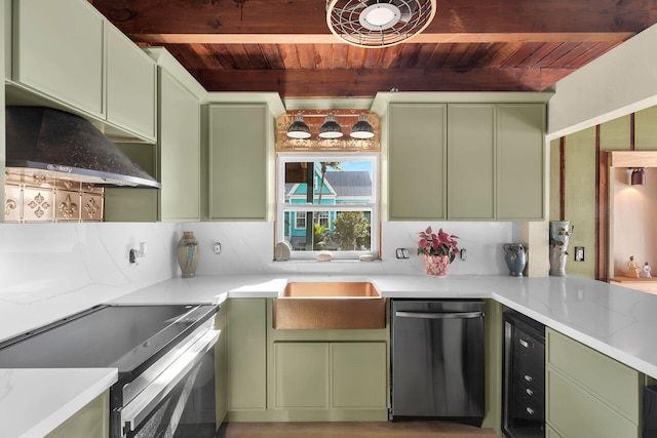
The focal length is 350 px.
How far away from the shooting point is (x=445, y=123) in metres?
2.56

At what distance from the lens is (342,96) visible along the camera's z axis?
2.74 metres

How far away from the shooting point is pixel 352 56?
252 cm

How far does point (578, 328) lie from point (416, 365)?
991mm

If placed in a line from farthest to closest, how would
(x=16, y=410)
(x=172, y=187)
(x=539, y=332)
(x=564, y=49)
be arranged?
(x=564, y=49)
(x=172, y=187)
(x=539, y=332)
(x=16, y=410)

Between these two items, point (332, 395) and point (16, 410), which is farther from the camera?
point (332, 395)

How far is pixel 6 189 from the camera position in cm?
132

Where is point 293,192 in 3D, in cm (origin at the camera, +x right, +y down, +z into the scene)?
(-31, -24, 306)

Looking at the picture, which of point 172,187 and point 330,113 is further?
point 330,113

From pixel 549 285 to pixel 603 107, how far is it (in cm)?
117

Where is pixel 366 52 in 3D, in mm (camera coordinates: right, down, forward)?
(274, -1183, 2459)

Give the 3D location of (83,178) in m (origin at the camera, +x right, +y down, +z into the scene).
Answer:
(-1.03, -0.17, 1.45)

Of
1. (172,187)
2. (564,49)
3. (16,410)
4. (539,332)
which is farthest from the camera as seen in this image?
(564,49)

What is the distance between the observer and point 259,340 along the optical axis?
2240 mm

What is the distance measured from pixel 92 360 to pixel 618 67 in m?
2.82

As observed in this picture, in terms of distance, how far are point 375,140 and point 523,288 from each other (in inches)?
62.2

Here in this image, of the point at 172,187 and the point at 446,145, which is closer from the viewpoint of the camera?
the point at 172,187

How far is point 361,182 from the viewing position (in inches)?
120

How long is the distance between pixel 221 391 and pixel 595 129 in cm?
347

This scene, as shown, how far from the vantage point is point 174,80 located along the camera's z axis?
2.06 meters

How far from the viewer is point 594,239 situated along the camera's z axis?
2.84 metres

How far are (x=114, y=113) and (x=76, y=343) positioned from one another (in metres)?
0.97

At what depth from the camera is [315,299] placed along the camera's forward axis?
221 centimetres
